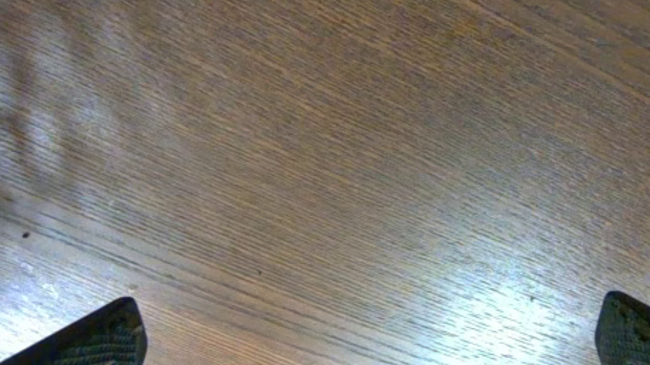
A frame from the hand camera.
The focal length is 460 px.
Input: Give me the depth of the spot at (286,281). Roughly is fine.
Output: 21 cm.
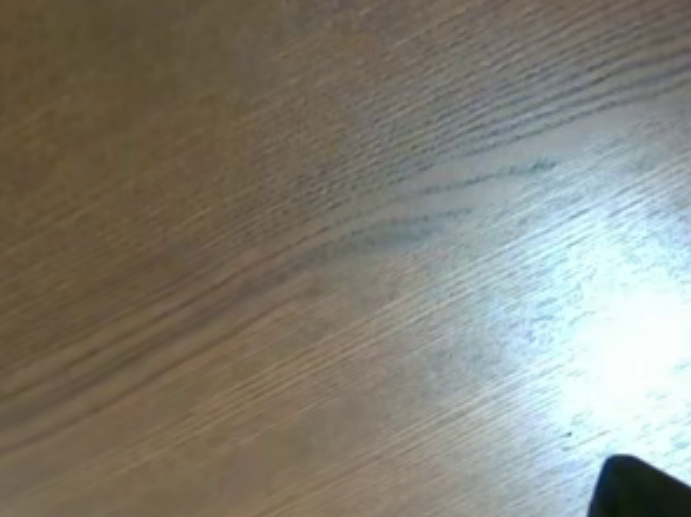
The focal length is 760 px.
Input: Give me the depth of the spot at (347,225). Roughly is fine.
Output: 28 cm.
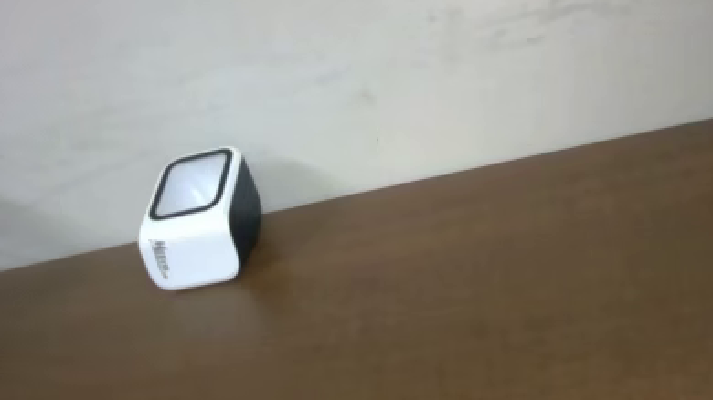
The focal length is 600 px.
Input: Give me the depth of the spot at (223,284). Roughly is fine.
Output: 56 cm.
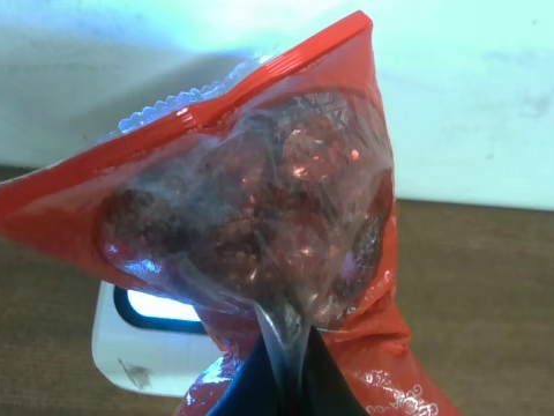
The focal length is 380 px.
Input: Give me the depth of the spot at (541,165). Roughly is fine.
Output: 24 cm.
